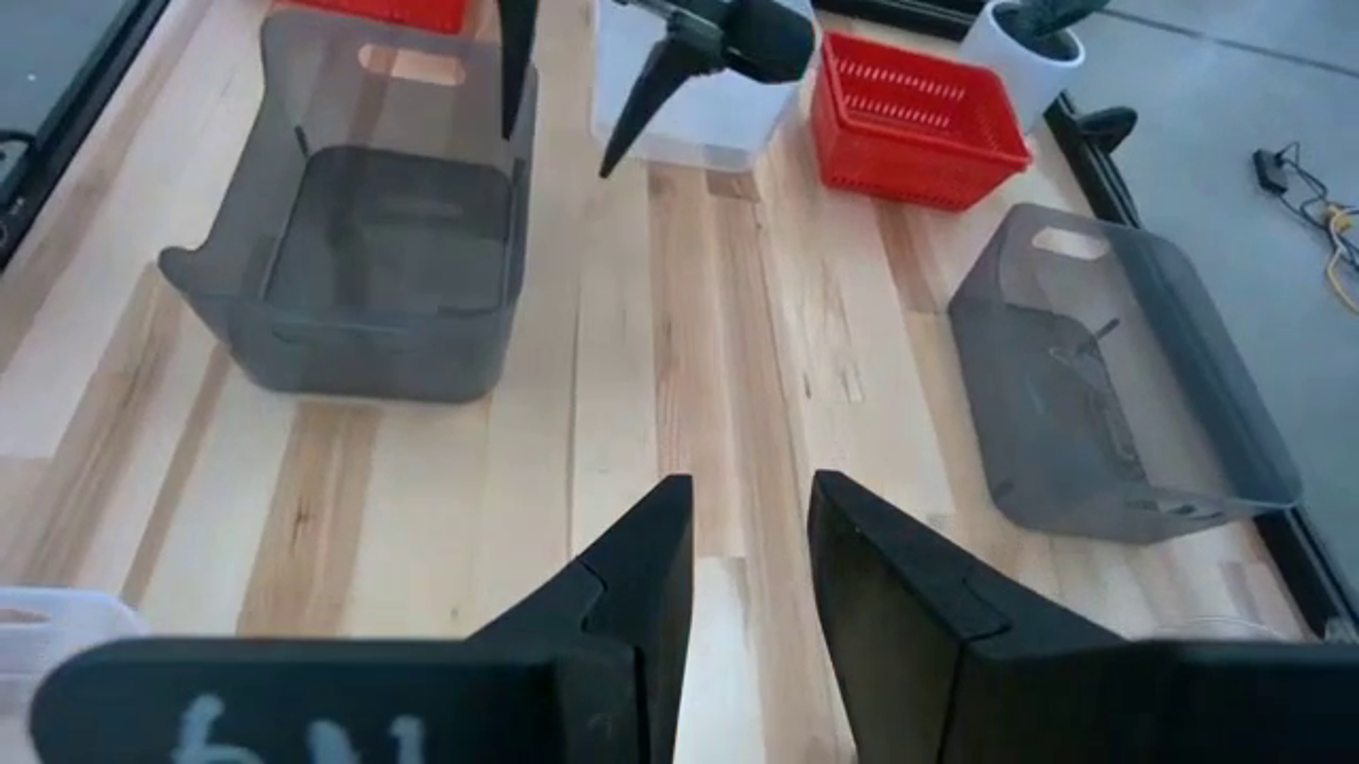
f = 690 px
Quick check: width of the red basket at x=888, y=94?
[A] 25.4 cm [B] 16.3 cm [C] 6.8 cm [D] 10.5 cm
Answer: B
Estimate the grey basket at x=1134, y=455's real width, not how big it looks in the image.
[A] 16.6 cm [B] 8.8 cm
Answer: A
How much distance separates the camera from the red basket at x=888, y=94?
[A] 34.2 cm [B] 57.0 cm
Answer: B
